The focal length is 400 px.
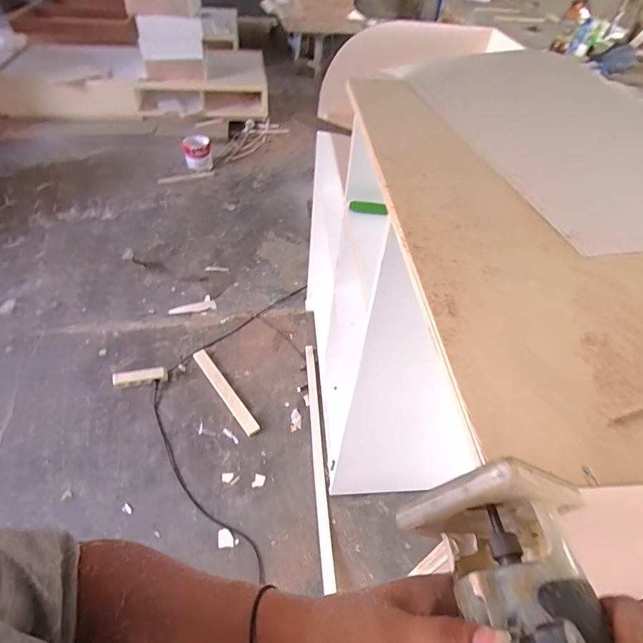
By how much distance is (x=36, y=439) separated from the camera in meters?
1.516

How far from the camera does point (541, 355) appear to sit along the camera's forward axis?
0.352 metres

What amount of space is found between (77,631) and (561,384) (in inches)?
16.18

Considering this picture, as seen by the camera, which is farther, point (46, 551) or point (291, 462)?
point (291, 462)

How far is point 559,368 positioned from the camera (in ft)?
1.124

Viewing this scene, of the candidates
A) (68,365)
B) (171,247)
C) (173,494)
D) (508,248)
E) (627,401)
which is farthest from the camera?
(171,247)

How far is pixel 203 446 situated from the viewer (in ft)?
4.990

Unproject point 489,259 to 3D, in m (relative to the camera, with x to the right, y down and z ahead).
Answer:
(0.184, -0.068, 0.444)

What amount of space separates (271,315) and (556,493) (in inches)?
71.46

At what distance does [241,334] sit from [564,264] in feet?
5.202

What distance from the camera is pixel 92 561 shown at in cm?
30.9

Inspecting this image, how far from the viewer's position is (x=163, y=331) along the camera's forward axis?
6.149 ft

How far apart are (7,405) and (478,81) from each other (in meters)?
2.095

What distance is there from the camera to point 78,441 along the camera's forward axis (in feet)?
4.855

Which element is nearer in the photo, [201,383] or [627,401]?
[627,401]

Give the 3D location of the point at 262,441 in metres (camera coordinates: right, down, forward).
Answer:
(-0.224, 0.455, 1.537)

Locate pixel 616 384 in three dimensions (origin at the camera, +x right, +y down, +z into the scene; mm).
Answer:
(242, 52, 331)

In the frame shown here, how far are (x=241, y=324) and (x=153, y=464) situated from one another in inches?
28.79

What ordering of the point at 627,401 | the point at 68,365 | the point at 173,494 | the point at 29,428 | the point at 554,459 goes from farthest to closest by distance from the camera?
the point at 68,365 → the point at 29,428 → the point at 173,494 → the point at 627,401 → the point at 554,459

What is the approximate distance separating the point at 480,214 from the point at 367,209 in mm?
523

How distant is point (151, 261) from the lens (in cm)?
223.0

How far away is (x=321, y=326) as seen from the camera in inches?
75.97

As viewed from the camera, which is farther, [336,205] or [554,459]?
[336,205]
